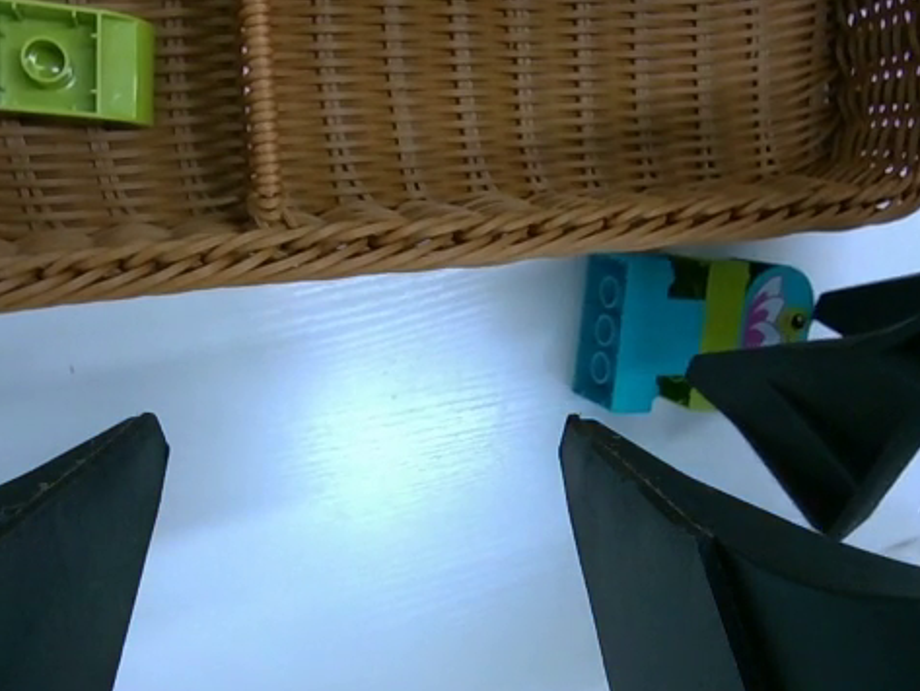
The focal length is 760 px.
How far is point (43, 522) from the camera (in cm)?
9.9
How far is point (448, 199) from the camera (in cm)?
29.4
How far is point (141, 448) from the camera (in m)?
0.14
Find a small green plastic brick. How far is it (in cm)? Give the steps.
Position in the image: (65, 61)
Endpoints: (62, 115), (73, 7)
Span in the image = √((73 − 62)² + (115 − 7)²) = 109 px
Real span ≈ 3.2 cm
Depth = focal length × real span ÷ span in the image = 760 × 3.2 ÷ 109 = 22.3 cm
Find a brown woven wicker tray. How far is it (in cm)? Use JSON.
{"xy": [411, 80], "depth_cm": 28.2}
